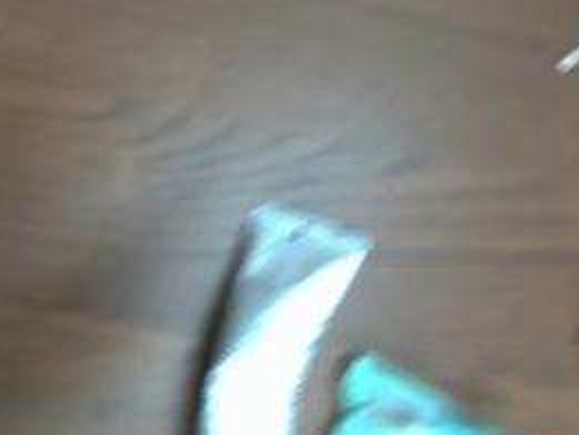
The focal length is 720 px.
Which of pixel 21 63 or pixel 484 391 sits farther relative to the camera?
pixel 484 391

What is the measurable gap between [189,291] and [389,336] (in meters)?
0.120

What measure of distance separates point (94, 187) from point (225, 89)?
3.64 inches

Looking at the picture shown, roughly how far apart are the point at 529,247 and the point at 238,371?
0.674ft

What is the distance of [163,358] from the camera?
396mm

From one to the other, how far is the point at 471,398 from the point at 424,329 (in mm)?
50

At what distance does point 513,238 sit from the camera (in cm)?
45.3

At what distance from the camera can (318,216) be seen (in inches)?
16.60

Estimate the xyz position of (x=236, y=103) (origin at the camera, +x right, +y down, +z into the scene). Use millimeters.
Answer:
(-31, -66, 411)

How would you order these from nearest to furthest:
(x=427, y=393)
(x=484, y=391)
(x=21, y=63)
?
(x=21, y=63)
(x=427, y=393)
(x=484, y=391)

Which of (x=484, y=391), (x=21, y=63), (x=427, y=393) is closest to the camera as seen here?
(x=21, y=63)

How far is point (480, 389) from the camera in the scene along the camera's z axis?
1.457ft

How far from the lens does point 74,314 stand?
385mm

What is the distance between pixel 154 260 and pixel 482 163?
0.208 m

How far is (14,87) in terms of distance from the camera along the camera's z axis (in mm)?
380

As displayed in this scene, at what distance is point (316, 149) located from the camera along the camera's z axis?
0.423 m

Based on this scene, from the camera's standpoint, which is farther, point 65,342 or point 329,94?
point 329,94

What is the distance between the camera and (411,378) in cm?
43.3

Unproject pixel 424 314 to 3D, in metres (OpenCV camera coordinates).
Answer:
(0.079, 0.057, 0.437)

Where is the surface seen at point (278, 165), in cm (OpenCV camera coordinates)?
(-0.7, -3.0, 41.7)

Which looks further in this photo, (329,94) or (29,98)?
(329,94)

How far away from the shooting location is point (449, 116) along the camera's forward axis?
445mm

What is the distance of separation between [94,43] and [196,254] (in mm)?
131
